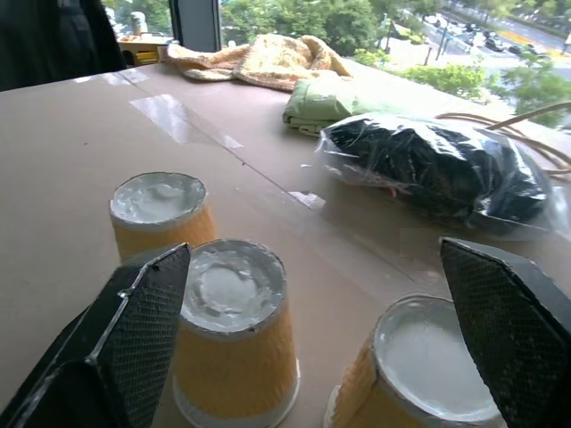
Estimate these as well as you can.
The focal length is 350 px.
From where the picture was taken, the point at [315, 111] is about 17 inches away.
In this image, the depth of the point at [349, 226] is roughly 12 inches.
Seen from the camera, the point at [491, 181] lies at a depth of 11 inches.
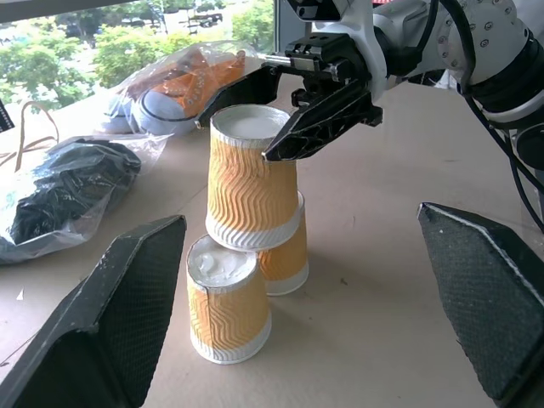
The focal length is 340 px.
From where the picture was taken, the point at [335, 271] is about 13 inches away.
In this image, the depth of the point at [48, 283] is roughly 12 inches.
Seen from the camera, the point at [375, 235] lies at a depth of 14 inches.
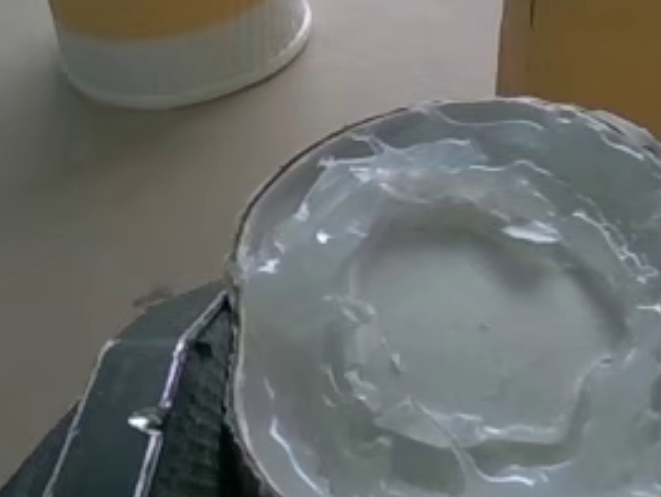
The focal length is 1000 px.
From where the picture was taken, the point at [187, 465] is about 3 inches away.
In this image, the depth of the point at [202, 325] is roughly 4 inches.
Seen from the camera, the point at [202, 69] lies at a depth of 10 inches.
